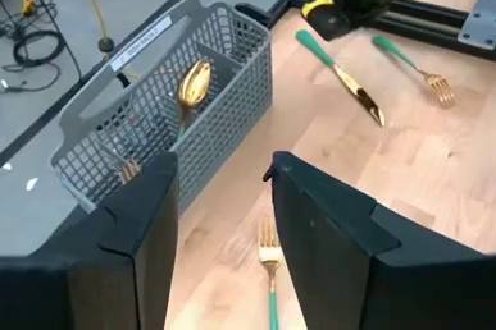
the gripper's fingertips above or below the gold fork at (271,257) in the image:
above
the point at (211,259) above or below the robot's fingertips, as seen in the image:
below
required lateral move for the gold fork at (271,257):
right
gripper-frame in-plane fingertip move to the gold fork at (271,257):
3.4 inches to the right; 11.1 inches down
